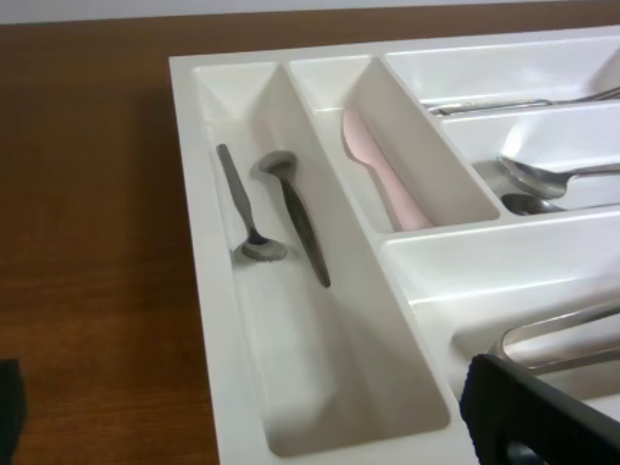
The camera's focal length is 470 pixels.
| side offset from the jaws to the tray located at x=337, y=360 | Right 5 cm |
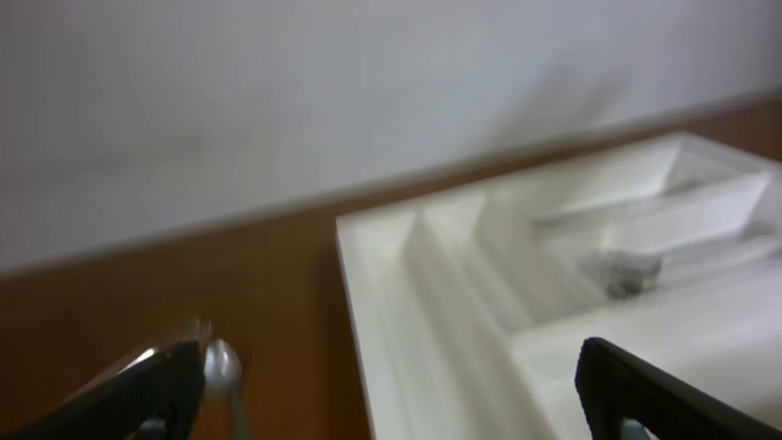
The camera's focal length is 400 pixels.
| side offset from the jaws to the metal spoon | Left 14 cm |
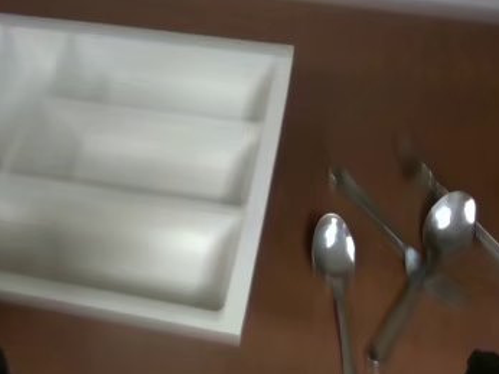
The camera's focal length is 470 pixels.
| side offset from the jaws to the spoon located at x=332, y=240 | Right 9 cm |
